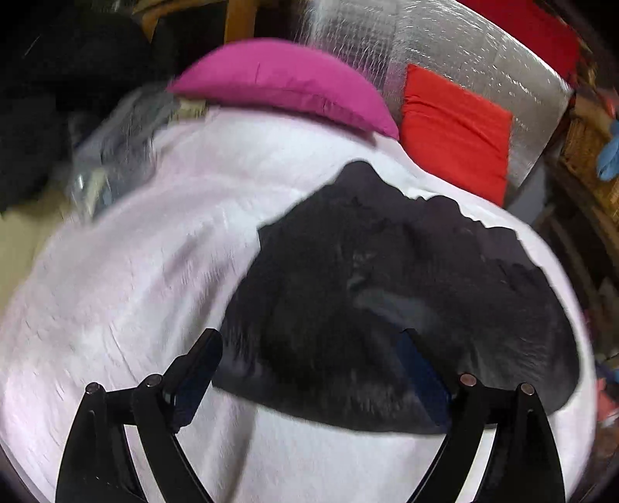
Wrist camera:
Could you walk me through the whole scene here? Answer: A piece of dark fabric lies spread out on a rumpled white sheet, with black gripper fingers reaching in from the bottom. Bright pillows and a shiny silver panel are at the back, and assorted clutter sits in the shadows on both sides.
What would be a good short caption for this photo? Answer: Gripper reaching toward dark fabric
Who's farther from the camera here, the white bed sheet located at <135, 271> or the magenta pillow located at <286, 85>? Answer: the magenta pillow
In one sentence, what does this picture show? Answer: A black two-fingered gripper is poised over a dark piece of cloth on a white-covered surface with colorful pillows behind it.
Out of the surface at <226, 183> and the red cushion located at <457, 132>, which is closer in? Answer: the surface at <226, 183>
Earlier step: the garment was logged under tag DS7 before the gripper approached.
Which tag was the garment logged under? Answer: DS7
